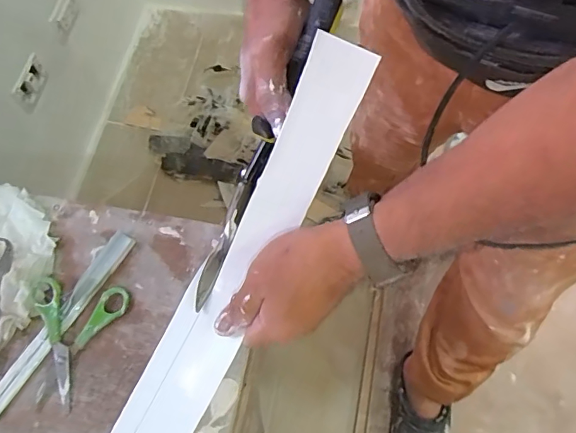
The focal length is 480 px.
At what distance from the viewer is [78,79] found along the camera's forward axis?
1.14m

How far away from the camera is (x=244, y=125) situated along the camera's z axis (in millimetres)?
1191

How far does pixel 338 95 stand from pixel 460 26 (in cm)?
13.6

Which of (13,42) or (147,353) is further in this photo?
(13,42)

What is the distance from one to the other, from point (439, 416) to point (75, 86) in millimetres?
1059

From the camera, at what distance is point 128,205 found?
1.16 meters

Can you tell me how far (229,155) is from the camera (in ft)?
3.85

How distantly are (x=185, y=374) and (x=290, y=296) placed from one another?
115 mm

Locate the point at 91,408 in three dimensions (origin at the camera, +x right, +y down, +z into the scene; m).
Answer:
(-0.174, 0.170, 0.415)

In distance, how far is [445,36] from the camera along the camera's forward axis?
1.277 ft

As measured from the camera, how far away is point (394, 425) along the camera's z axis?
0.89 meters

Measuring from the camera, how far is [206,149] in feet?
3.86

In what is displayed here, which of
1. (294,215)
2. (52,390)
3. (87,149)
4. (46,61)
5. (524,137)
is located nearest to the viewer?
(524,137)

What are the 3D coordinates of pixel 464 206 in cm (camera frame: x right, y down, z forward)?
(9.1, -0.5, 25.0)

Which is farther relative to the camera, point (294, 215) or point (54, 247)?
point (54, 247)

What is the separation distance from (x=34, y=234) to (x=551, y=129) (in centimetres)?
45.6

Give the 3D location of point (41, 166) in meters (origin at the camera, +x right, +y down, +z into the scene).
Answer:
(-0.556, -0.111, 1.060)

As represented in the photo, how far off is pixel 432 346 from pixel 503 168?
0.63 m

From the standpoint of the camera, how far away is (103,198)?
1170mm

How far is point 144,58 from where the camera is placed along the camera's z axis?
1.38m

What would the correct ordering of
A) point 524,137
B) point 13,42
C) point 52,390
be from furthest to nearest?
point 13,42 → point 52,390 → point 524,137

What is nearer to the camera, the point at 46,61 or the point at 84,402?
the point at 84,402

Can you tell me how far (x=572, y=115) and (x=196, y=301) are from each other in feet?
0.87
